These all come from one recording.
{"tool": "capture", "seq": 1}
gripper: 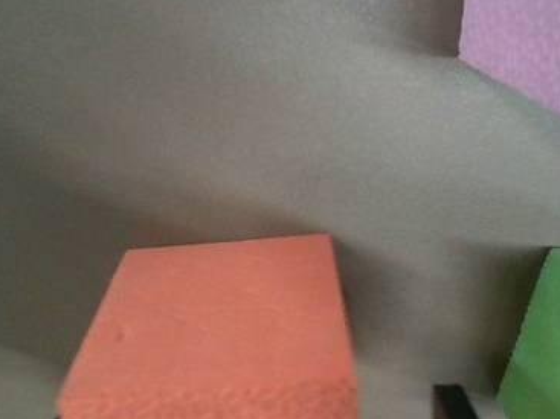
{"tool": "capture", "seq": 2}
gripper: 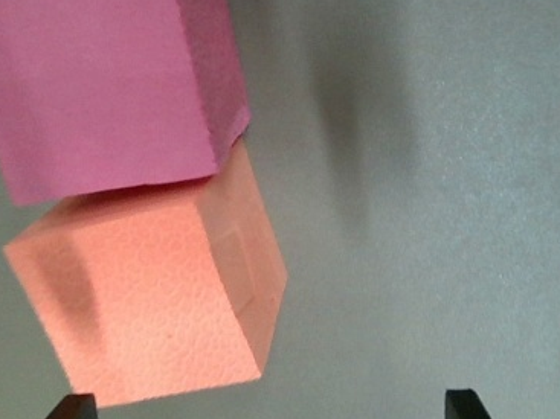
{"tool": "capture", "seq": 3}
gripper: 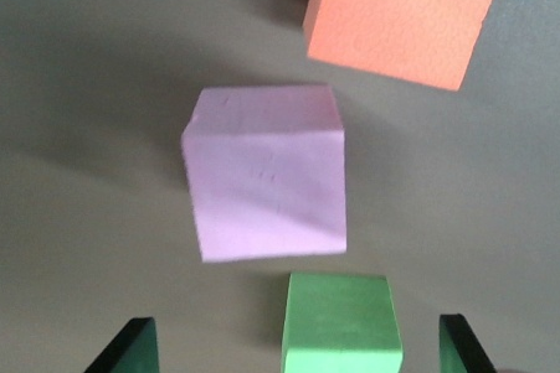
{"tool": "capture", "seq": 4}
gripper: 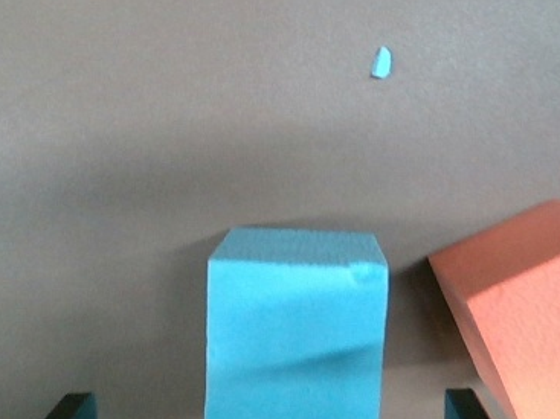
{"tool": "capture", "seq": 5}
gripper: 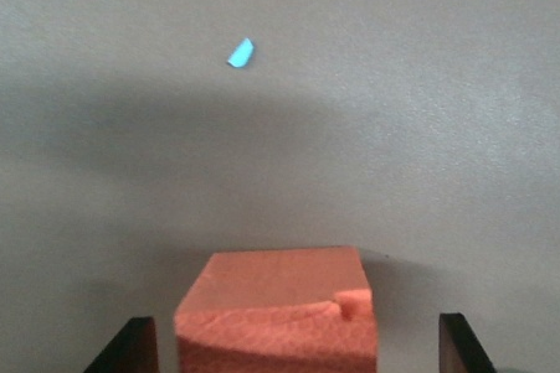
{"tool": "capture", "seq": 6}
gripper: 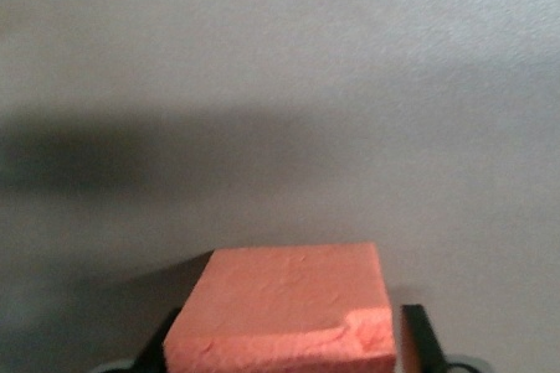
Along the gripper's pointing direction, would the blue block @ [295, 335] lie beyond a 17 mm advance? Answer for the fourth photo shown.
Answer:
Yes
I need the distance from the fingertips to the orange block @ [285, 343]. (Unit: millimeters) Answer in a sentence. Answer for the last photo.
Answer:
The orange block @ [285, 343] is 48 mm away.
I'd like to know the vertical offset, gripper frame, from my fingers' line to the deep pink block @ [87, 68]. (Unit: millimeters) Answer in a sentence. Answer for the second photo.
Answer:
Nudge it 90 mm up.
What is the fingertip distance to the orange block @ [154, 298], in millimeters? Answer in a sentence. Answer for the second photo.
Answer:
Distance is 43 mm.
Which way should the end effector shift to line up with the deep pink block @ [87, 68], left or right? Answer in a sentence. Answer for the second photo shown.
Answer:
It's left for the deep pink block @ [87, 68].
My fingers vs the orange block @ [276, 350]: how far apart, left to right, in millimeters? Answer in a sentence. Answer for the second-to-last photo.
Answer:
My estimate is 6 mm to the left.
